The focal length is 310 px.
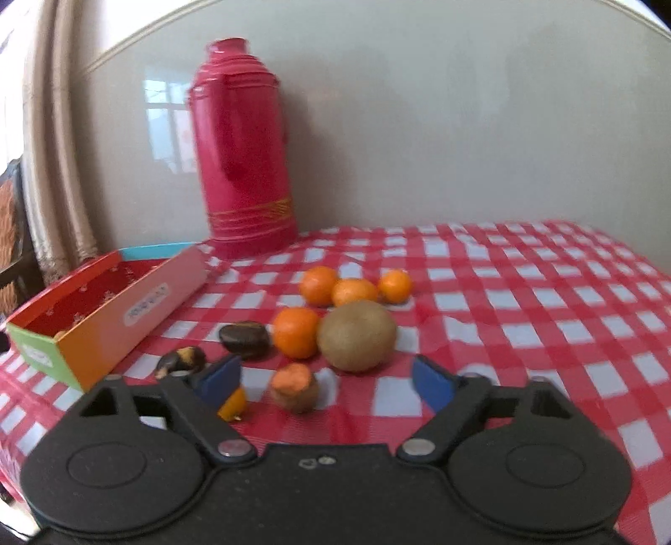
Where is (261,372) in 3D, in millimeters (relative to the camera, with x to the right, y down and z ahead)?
(-50, 66, 227)

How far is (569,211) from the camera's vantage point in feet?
1.52

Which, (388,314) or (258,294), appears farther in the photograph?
(258,294)

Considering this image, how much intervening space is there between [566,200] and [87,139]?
1.15 m

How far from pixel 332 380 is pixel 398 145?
43.6 centimetres

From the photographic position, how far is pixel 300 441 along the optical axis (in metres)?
0.17

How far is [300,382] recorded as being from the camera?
0.18 metres

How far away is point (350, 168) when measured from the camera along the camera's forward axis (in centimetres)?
52.7

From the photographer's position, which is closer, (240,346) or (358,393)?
(358,393)

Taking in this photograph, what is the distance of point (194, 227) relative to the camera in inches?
25.05

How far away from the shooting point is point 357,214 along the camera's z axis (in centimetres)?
55.8

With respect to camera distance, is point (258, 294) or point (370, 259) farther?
point (370, 259)

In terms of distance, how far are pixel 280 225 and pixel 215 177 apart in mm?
126

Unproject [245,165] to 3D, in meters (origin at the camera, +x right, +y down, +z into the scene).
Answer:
(-0.117, -0.169, 0.411)

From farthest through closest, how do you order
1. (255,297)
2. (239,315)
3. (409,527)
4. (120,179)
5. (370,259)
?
(120,179) → (370,259) → (255,297) → (239,315) → (409,527)

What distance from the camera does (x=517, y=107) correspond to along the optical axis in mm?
413

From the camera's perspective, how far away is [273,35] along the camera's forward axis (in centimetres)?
44.1

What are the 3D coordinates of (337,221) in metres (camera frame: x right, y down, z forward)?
(0.018, -0.117, 0.571)

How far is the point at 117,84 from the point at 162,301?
2.132ft

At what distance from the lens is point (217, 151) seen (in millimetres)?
388

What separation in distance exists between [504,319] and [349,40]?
0.51 metres

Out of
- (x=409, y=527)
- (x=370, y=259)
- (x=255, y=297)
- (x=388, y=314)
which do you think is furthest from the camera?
(x=370, y=259)

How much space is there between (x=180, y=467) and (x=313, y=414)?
0.471 feet
